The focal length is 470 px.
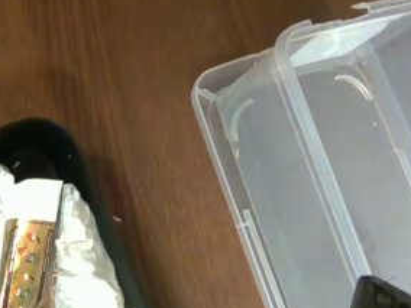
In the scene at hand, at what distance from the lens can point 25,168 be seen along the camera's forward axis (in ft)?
0.958

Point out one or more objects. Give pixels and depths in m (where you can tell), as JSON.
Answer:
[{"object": "crumpled white paper napkin", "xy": [88, 298], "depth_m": 0.270}, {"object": "small brown-gold wrapper", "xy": [25, 275], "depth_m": 0.246}, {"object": "clear rectangular plastic tub", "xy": [385, 168]}]

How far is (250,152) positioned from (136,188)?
0.286 feet

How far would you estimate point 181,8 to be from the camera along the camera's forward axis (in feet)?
1.242

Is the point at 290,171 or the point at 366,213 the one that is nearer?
the point at 290,171

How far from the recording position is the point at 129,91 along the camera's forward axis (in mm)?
341

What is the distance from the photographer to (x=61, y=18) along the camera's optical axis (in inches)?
12.93

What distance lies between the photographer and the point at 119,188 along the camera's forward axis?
1.056 feet

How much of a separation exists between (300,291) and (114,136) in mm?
168

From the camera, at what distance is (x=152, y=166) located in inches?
13.27

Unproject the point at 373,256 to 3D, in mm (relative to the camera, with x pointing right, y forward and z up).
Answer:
(132, 406, -82)

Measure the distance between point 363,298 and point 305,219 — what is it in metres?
0.218

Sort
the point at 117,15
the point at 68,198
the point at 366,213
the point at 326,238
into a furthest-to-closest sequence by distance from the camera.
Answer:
1. the point at 366,213
2. the point at 117,15
3. the point at 326,238
4. the point at 68,198

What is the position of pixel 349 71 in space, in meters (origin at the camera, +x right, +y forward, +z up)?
(0.124, 0.436, 0.073)

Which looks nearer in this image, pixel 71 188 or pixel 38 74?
pixel 71 188

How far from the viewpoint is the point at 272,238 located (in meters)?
0.353

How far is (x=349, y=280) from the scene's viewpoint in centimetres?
28.1

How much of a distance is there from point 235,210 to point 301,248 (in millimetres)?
54
